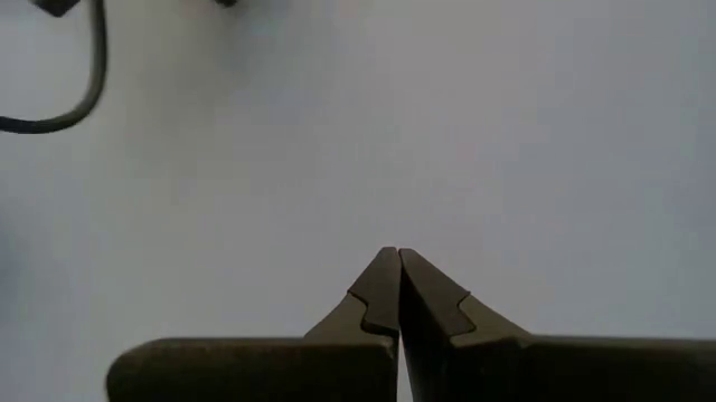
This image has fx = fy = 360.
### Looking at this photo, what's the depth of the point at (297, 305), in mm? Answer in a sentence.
From where the picture was taken, the point at (297, 305) is about 230 millimetres away.

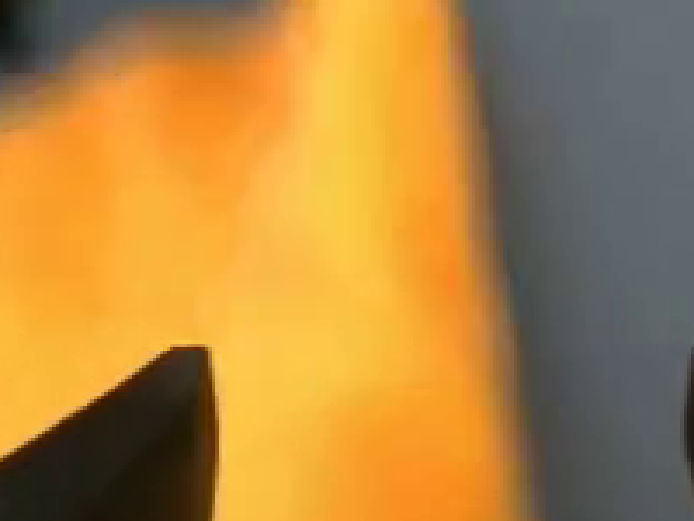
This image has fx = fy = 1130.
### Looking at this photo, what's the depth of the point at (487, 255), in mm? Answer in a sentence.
From where the picture was taken, the point at (487, 255) is about 219 millimetres away.

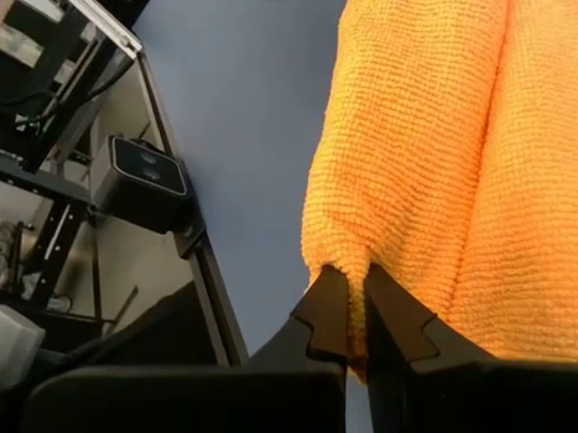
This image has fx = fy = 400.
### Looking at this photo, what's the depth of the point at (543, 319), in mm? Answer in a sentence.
From where the picture was taken, the point at (543, 319) is about 94 millimetres away.

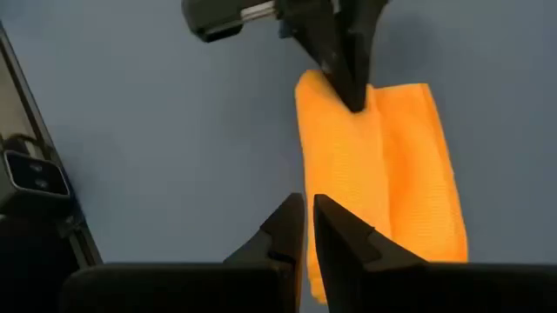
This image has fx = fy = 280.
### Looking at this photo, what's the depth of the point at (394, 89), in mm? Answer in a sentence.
From where the picture was taken, the point at (394, 89) is about 212 millimetres away.

